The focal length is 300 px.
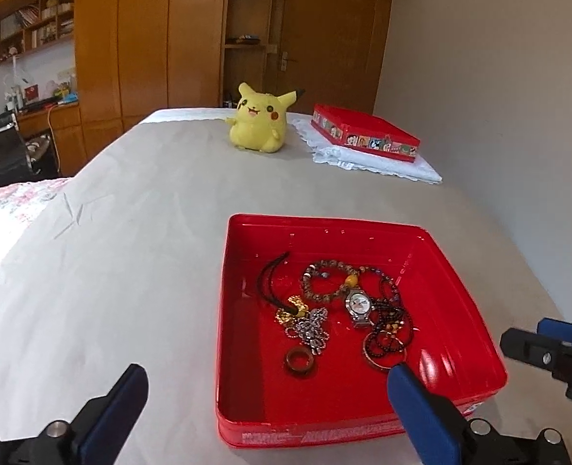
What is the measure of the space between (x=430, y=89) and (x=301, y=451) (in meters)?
2.04

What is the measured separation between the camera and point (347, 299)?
0.31m

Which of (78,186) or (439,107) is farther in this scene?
(439,107)

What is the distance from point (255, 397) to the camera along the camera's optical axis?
0.22 metres

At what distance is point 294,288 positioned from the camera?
0.34 metres

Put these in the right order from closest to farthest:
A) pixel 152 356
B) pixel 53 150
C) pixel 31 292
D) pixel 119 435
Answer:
pixel 119 435, pixel 152 356, pixel 31 292, pixel 53 150

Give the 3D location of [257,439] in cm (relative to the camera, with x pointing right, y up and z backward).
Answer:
(-1.8, -14.2, -16.8)

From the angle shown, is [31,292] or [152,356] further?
[31,292]

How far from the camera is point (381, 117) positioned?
7.870ft

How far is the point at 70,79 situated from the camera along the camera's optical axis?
2.04 m

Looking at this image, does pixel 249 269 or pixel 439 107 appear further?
pixel 439 107

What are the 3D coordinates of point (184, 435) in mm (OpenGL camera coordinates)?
(-80, -158, -184)

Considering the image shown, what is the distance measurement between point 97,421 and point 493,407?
35.5cm

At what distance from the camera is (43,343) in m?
0.22

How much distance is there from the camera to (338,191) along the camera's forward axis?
0.56m

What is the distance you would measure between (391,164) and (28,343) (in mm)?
767

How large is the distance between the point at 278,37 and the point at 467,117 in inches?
65.22

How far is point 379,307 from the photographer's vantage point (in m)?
0.32

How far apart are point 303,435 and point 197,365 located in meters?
0.12

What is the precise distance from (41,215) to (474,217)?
0.89 metres

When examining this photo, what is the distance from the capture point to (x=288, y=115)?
1011mm

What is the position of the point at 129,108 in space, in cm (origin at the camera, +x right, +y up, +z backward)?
(-111.1, 96.0, -183.6)

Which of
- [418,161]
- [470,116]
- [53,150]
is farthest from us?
[53,150]
